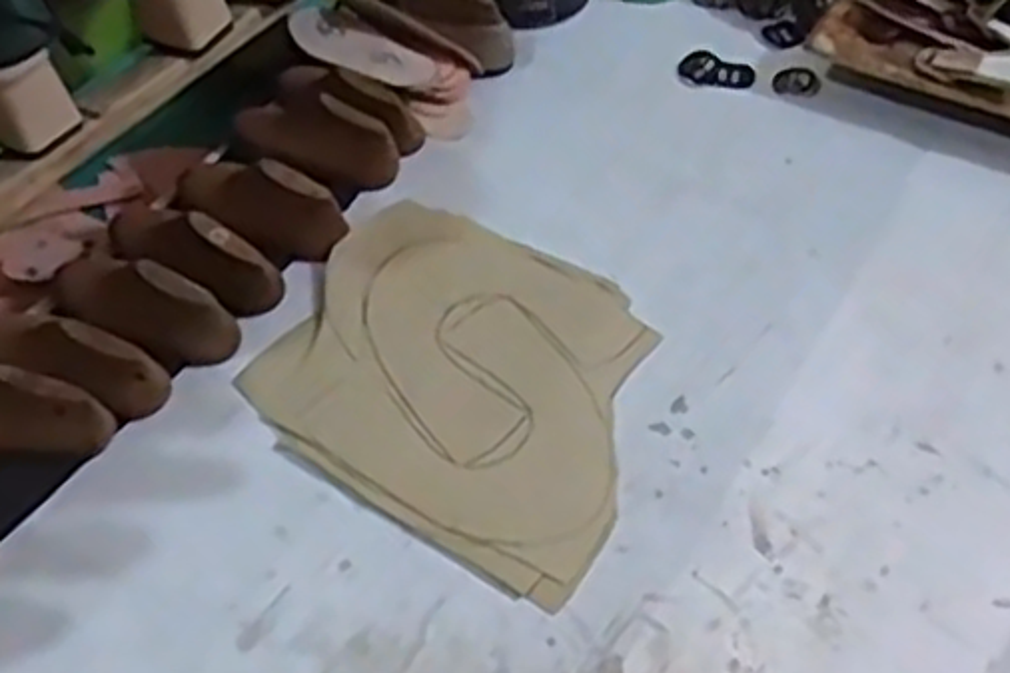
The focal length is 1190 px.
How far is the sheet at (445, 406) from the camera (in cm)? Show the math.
Edges: (250, 362), (589, 568)
Physical size ≈ 25.2 cm
Apparent size = sqrt((589 - 250)^2 + (568 - 362)^2) = 397 px
Distance from the camera = focal length * physical size / apparent size = 1190 * 25.2 / 397 = 75.5 cm
